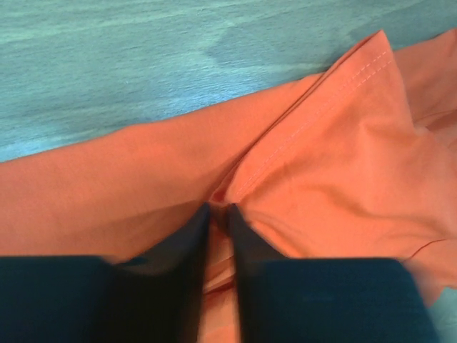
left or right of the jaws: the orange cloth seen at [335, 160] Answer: right
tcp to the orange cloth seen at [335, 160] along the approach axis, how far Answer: around 1.3 in
